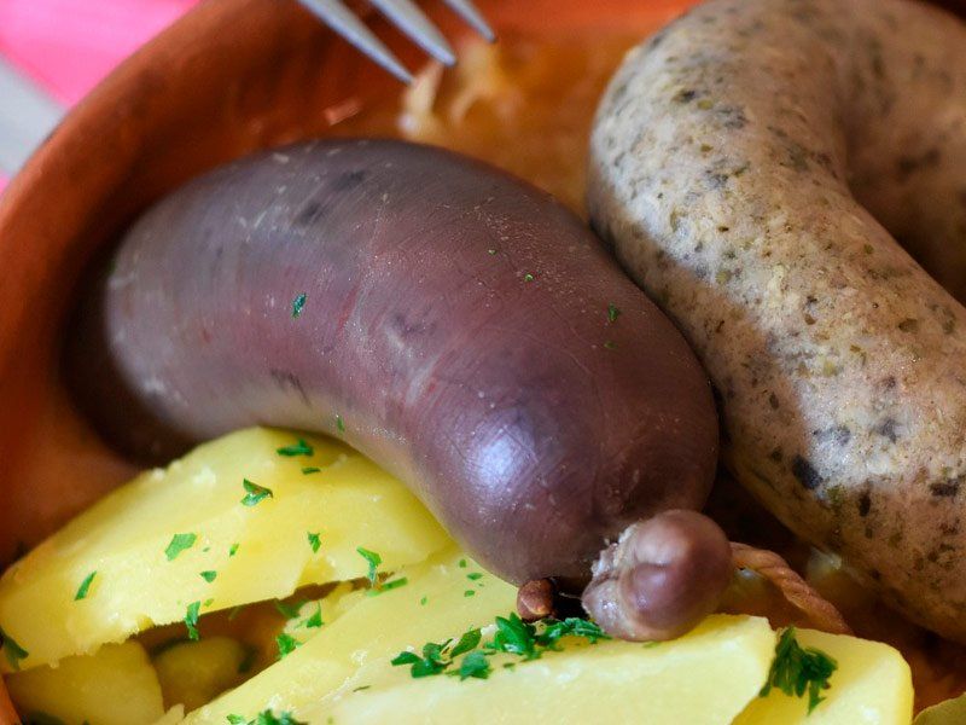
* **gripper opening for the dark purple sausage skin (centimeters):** 4.7
